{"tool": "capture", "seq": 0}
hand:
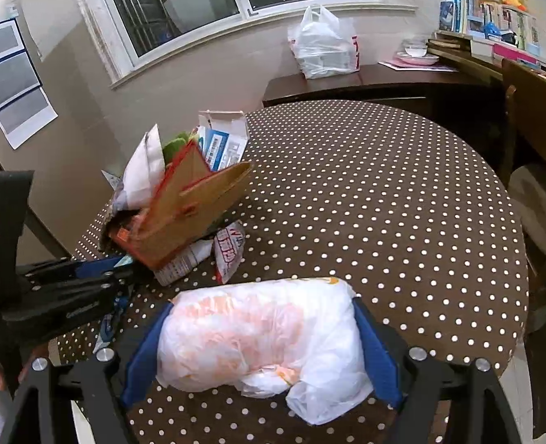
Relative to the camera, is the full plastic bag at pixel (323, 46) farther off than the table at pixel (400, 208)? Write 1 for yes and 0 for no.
1
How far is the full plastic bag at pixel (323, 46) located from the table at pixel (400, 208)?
88.7 cm
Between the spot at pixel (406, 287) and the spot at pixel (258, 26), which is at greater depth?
the spot at pixel (258, 26)
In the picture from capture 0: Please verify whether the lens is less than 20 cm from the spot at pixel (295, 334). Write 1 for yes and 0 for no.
1
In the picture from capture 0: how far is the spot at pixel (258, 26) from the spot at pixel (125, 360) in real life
126.6 cm
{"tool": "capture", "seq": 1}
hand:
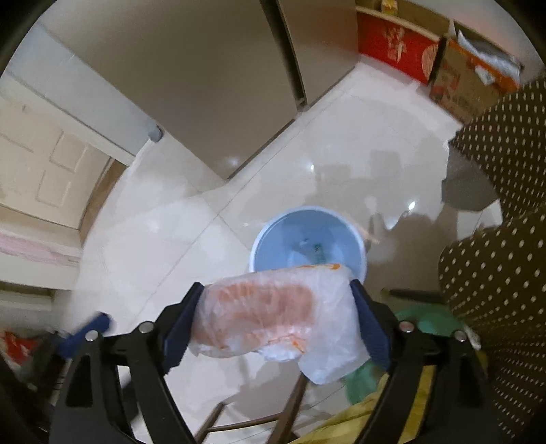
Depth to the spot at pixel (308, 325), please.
9.4 cm
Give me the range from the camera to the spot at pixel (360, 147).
70.3 cm
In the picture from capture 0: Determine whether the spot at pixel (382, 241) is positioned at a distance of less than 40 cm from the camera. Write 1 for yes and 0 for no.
1
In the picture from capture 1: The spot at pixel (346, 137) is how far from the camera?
72.5 cm
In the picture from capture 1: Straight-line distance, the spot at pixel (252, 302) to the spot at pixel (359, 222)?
63.1 cm
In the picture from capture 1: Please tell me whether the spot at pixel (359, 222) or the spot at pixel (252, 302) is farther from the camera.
the spot at pixel (359, 222)
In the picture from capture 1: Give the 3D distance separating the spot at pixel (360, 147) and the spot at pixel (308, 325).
76.8 cm
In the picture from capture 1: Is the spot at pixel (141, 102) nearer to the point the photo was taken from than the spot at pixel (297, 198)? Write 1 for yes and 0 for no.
1
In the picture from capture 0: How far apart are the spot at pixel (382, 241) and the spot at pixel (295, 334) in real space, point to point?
11.7 cm
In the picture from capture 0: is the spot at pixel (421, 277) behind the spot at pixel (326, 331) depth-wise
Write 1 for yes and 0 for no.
1
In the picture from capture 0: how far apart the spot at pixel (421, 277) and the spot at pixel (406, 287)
1.3 cm
